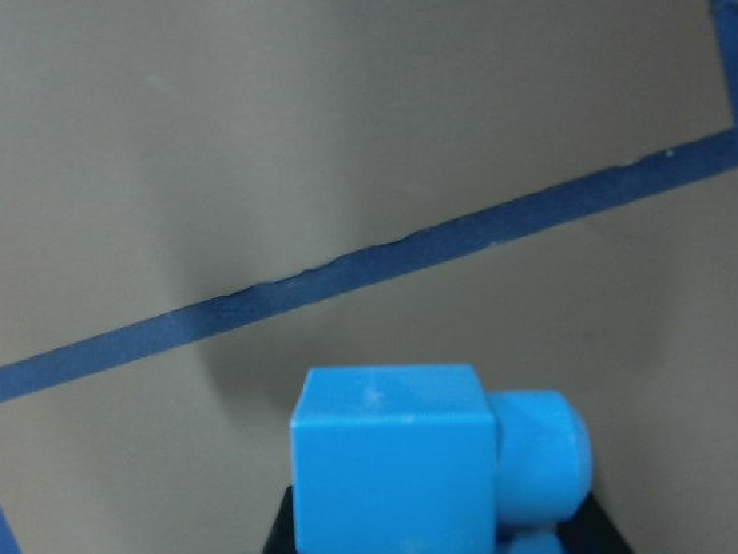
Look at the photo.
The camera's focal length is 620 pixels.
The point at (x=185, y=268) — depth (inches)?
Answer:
around 6.7 in
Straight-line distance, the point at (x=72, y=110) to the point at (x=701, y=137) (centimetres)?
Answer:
around 16.2 cm
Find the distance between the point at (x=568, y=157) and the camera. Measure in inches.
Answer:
around 6.2 in
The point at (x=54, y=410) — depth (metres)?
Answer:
around 0.181 m
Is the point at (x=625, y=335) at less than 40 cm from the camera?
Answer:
yes
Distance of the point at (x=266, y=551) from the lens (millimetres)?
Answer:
around 116 mm
